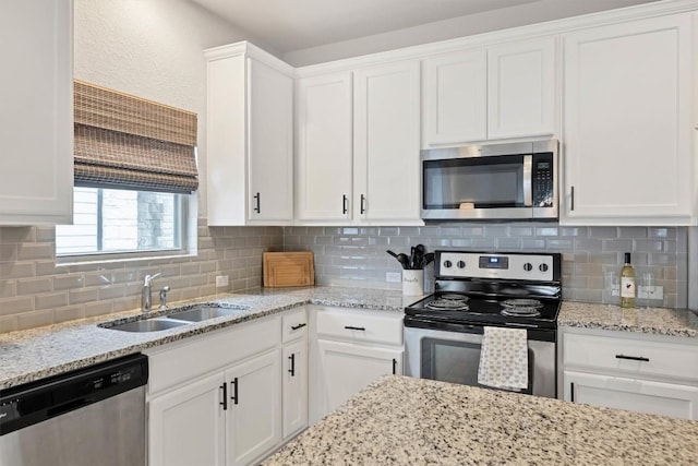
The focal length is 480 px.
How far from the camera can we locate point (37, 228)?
2.09 metres

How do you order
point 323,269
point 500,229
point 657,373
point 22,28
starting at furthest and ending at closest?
1. point 323,269
2. point 500,229
3. point 657,373
4. point 22,28

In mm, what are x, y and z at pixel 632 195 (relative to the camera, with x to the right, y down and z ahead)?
(1429, -187, 2402)

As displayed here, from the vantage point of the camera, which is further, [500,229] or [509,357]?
[500,229]

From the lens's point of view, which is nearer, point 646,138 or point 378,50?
point 646,138

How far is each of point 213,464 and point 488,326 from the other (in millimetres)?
1453

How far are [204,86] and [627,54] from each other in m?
2.38

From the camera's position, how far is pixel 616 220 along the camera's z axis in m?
2.44

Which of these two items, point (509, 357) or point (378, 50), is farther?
point (378, 50)

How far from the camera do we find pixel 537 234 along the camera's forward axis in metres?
2.89

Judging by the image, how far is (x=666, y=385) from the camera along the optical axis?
2.14 meters

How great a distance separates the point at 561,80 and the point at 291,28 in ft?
5.95

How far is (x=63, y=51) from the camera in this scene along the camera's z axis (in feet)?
5.88

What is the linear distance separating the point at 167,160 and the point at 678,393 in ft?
9.24

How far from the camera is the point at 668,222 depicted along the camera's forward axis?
2.34m

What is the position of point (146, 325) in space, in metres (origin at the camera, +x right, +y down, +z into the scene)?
(-1.03, 0.47, 2.42)

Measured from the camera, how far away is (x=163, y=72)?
2705 mm

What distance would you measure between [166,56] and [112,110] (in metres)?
0.53

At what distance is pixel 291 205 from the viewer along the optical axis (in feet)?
10.7

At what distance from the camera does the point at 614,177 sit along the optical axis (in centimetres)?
243

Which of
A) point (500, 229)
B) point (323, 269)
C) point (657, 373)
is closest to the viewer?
point (657, 373)

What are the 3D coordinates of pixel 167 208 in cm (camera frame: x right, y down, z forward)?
(-110, -15, 288)

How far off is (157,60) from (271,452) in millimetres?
2251
